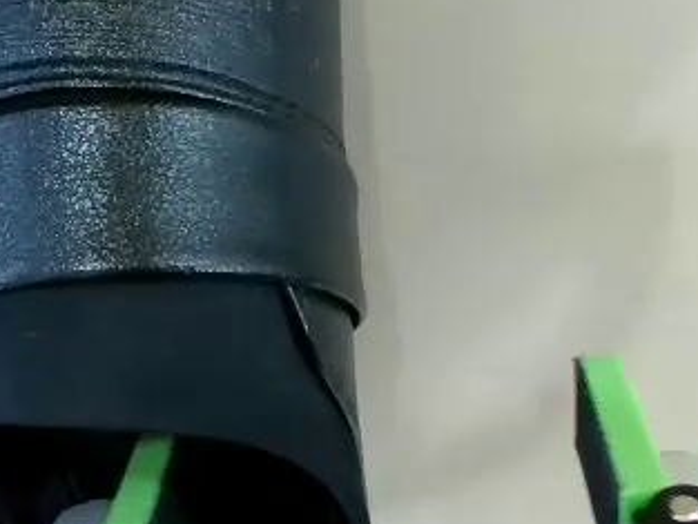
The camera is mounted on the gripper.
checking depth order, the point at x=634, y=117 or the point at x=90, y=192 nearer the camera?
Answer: point at x=90, y=192
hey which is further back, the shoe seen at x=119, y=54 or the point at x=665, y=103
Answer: point at x=665, y=103
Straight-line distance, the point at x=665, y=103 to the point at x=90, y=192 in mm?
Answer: 141
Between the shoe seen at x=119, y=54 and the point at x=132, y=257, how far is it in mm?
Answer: 27
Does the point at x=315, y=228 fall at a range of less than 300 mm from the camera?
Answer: yes
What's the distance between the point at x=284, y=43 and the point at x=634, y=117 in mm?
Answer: 107
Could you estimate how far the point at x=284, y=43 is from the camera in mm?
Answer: 109
